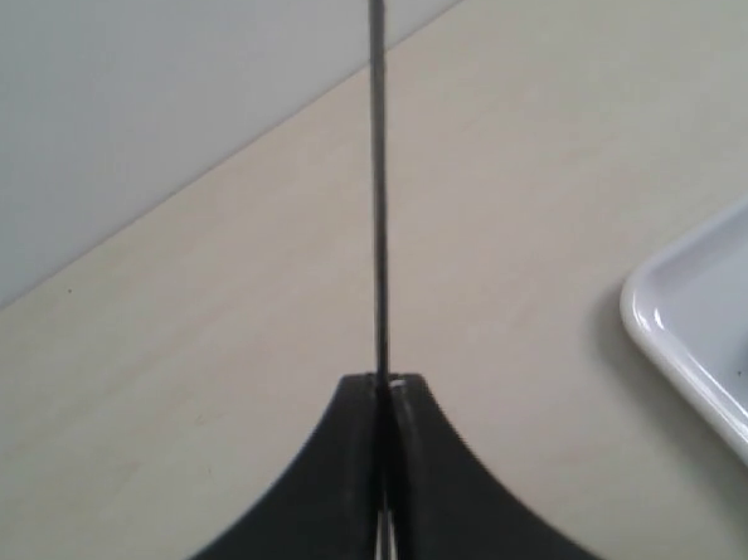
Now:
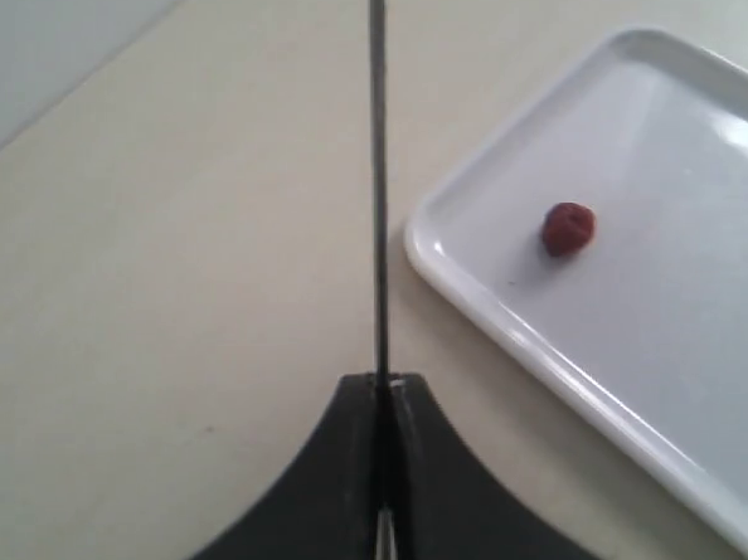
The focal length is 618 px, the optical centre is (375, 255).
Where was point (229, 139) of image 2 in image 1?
[449, 176]
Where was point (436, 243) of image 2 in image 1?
[655, 313]
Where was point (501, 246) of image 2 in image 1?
[731, 330]
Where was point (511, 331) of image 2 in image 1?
[733, 421]
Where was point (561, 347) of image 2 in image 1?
out of view
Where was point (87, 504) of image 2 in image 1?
hidden
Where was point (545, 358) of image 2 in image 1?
out of view
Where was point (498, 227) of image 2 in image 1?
[729, 309]
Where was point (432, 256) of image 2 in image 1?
[649, 325]
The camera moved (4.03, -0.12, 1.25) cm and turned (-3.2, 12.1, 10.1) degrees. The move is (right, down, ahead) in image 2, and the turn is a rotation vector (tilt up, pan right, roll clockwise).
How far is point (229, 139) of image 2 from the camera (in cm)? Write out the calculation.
In image 1: (449, 176)
Lens distortion: small
Without the rotation = (449, 176) rotated by (3.2, -12.1, -10.1) degrees = (300, 140)
Shift in x = 300 − 229 = 71 px
Pixels from centre = 300 − 375 = -75 px
Depth = (focal length × move right − pixels from centre × move ahead) / shift = (618 × 4.03 − (-75) × 1.25) / 71 = (2490.54 − (-93.75)) / 71 = 2584.29 / 71 = 36.4 cm
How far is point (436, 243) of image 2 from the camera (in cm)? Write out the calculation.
In image 1: (655, 313)
Lens distortion: small
Without the rotation = (655, 313) rotated by (3.2, -12.1, -10.1) degrees = (512, 240)
Shift in x = 512 − 436 = 76 px
Pixels from centre = 512 − 375 = 137 px
Depth = (focal length × move right − pixels from centre × move ahead) / shift = (618 × 4.03 − 137 × 1.25) / 76 = (2490.54 − 171.25) / 76 = 2319.29 / 76 = 30.5 cm
